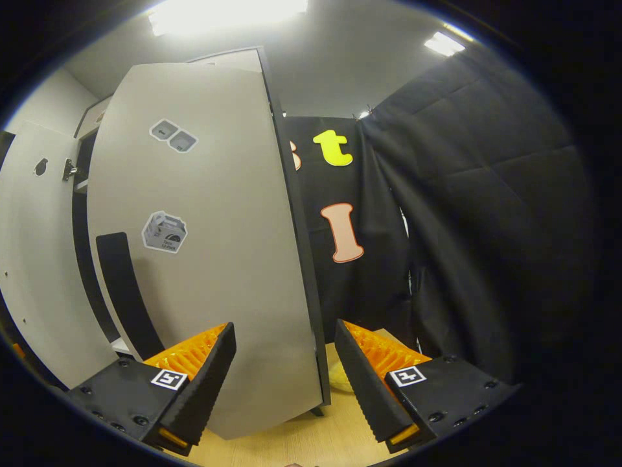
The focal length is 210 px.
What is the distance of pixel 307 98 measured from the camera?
3.899 feet

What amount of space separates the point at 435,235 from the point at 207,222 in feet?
2.819

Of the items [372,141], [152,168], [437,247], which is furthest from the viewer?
[372,141]

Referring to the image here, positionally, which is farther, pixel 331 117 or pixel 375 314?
pixel 331 117

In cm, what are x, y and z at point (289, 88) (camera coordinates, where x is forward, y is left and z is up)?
(118.7, 11.2, 122.2)

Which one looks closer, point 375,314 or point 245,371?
point 245,371

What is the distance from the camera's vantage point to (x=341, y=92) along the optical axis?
1219 millimetres

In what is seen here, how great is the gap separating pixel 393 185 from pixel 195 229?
1012mm

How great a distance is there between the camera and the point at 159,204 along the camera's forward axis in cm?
19.9

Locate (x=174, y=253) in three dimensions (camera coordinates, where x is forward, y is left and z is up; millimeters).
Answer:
(208, 161, -26)

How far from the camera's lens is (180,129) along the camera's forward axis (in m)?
0.208

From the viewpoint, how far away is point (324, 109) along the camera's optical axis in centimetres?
119.3

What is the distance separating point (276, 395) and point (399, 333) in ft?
2.870

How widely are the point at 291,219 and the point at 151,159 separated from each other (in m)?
0.214

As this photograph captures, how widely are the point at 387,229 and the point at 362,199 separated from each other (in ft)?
0.739

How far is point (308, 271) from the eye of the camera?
0.285 metres

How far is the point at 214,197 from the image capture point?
0.759 feet

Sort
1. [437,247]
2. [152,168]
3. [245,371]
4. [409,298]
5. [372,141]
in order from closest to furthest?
1. [152,168]
2. [245,371]
3. [437,247]
4. [409,298]
5. [372,141]

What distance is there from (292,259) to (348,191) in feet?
2.872

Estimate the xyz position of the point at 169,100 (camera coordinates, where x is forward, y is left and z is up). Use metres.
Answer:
(0.195, 0.201, 0.233)

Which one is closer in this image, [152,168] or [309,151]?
[152,168]

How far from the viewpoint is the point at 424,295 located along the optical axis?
33.86 inches

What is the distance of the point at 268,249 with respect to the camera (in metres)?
0.260
